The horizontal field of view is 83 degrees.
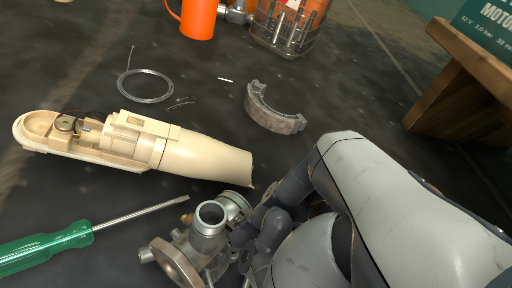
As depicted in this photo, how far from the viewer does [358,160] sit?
0.11 m

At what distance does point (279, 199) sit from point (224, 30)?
48.3cm

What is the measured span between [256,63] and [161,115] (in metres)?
0.22

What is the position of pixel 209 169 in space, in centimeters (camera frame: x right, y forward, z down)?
(-4.3, 26.6, 2.3)

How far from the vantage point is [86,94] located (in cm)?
33.8

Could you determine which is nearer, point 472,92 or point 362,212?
point 362,212

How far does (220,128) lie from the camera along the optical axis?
0.36 m

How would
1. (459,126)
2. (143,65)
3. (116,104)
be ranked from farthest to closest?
(459,126) → (143,65) → (116,104)

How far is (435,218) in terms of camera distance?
7.5cm

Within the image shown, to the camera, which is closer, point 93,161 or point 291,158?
point 93,161

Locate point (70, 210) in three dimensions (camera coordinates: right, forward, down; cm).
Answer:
(-15.4, 23.9, 5.5)

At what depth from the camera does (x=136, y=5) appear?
1.760ft

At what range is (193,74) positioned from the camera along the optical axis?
427mm

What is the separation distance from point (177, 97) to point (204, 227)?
0.790ft

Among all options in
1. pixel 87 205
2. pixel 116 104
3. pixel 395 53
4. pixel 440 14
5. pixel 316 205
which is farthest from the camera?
pixel 440 14

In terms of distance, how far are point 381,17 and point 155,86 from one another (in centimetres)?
88.6

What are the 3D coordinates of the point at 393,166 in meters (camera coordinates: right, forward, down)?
(0.050, 0.105, 0.008)

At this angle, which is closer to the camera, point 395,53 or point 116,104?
point 116,104

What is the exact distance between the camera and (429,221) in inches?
2.91

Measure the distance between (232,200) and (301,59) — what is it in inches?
16.21

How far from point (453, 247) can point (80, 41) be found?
0.48 meters

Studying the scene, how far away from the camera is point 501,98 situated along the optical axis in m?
0.31

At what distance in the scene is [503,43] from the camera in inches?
13.23
